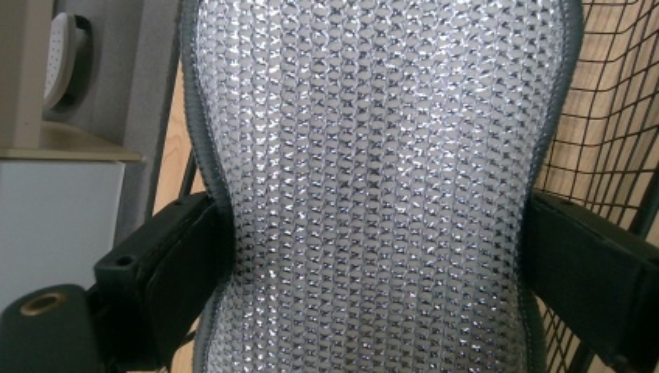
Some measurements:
Which is farther away in this picture, the white cabinet at pixel x=53, y=216 or the point at x=342, y=109?
The white cabinet at pixel x=53, y=216
Check if the point at x=311, y=48 is closer to camera than the point at x=126, y=195. Yes or no?
Yes
The white cabinet at pixel x=53, y=216 from the point at x=135, y=70, distance? Answer in cm.
58.0cm
Could you estimate how far the point at x=135, y=70 is from the camera? Answer in cm.
124.3cm
How far off is the point at x=215, y=22 from whoever took this picture? Answer in cm.
7.2cm
